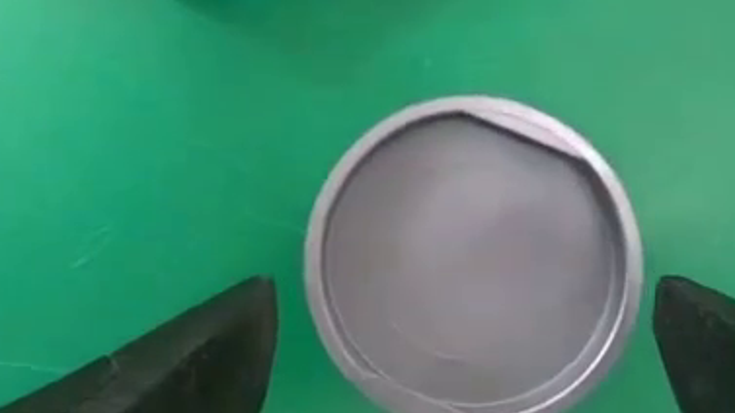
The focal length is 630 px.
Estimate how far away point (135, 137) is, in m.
0.182
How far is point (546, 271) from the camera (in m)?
0.122
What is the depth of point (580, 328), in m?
0.121
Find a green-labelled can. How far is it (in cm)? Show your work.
Pixel: (476, 260)
Edge pixels: (303, 265), (642, 265)
Size in pixels = 642 - 303 = 339 px
Actual size ≈ 6.3 cm
Distance = focal length * actual size / size in pixels = 630 * 6.3 / 339 = 11.7 cm
